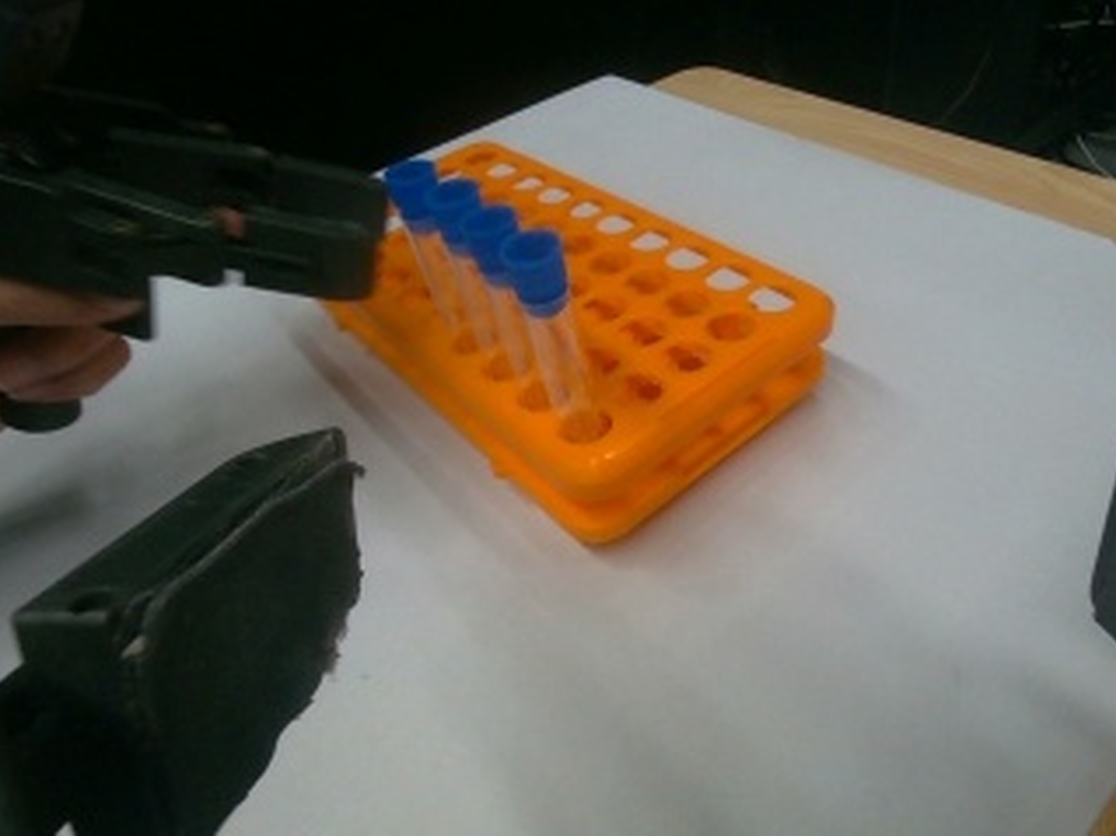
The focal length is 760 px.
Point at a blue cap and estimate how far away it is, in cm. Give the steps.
Location: (530, 250)
Opposite edges: (528, 231), (541, 317)
Size in the image = sqrt((541 - 528)^2 + (317 - 231)^2) = 87 px
Real size: about 2.3 cm
Distance = focal length * real size / size in the image = 760 * 2.3 / 87 = 20.1 cm
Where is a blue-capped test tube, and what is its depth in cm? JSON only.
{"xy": [414, 180], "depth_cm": 23.1}
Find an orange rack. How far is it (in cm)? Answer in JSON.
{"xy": [701, 327], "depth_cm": 27.4}
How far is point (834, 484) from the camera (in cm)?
27.6
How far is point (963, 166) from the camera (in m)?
0.476
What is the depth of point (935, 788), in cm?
19.8
